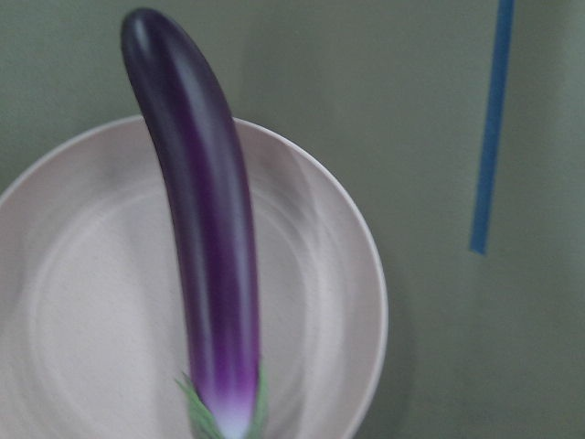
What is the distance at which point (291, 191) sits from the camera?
0.249m

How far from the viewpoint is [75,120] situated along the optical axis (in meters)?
0.261

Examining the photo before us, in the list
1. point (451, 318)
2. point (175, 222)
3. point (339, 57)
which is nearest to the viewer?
point (175, 222)

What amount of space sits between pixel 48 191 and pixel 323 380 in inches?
7.41

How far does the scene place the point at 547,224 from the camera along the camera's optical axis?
0.274 metres

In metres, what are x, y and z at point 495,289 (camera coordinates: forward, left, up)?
(0.265, -0.127, -0.042)

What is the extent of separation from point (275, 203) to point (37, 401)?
0.171 metres

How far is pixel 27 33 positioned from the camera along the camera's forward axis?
27.0 centimetres

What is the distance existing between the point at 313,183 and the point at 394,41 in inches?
4.68

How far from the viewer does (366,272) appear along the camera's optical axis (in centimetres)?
24.0

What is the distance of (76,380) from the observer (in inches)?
9.34

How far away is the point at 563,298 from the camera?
267 millimetres

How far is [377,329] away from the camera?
23.4 cm

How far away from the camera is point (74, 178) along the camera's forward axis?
0.243 meters

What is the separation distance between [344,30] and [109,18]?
15.3 centimetres

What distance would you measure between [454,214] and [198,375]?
18.1cm

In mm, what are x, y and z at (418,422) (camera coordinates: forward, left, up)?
(249, -73, -118)

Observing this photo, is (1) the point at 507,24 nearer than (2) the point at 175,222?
No

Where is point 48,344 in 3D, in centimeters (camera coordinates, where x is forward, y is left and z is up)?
(23.9, 13.7, -6.9)

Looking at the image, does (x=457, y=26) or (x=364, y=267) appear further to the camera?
(x=457, y=26)

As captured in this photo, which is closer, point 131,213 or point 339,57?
point 131,213

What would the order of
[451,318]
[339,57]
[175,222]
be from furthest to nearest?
[339,57], [451,318], [175,222]

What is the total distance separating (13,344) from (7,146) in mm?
117
